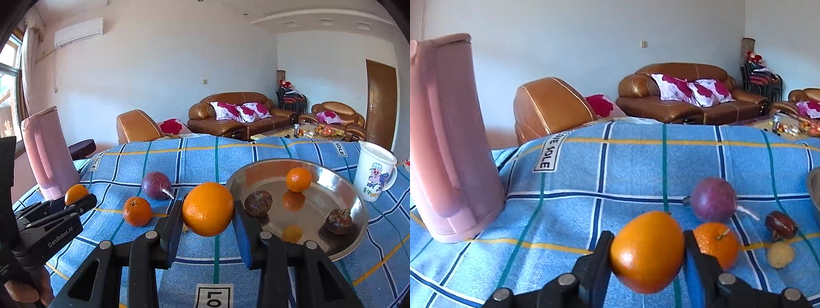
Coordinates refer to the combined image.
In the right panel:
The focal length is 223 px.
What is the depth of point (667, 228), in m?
0.101
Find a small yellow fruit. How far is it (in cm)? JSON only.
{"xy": [781, 254], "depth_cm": 17.2}
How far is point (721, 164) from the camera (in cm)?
28.6
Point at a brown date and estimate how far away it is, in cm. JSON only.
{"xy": [781, 223], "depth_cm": 19.5}
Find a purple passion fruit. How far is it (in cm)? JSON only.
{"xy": [712, 198], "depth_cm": 21.2}
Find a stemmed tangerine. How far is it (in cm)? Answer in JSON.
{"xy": [717, 243], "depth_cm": 16.9}
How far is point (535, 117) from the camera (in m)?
1.056
